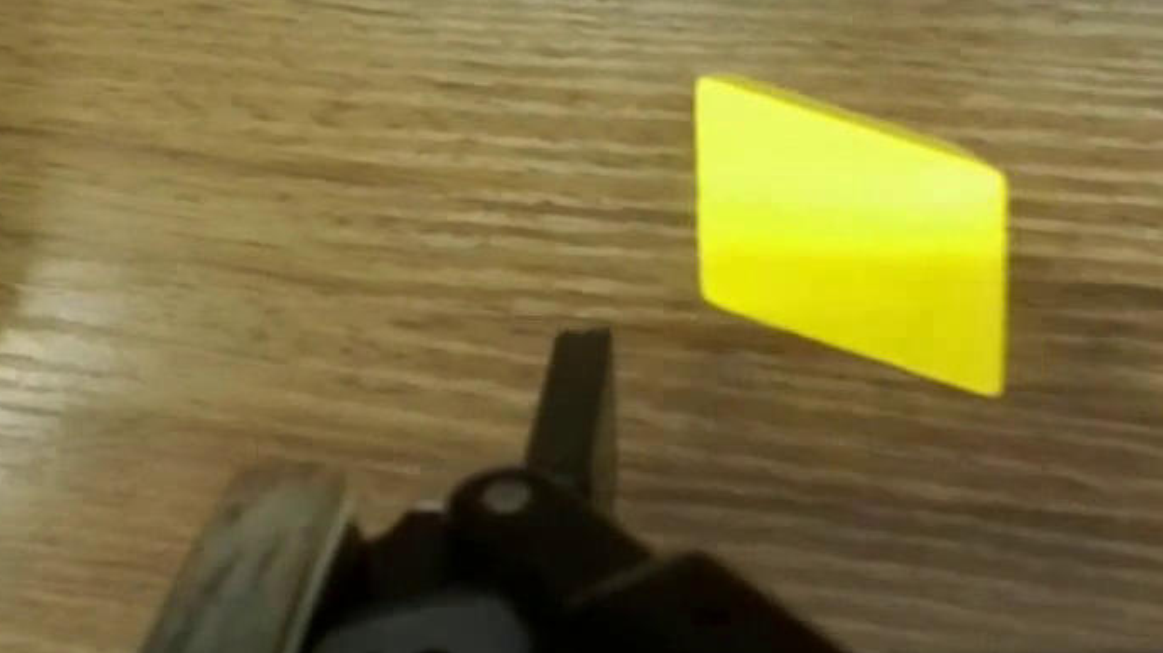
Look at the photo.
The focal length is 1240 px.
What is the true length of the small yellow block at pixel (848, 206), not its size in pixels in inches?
Around 2.1 inches
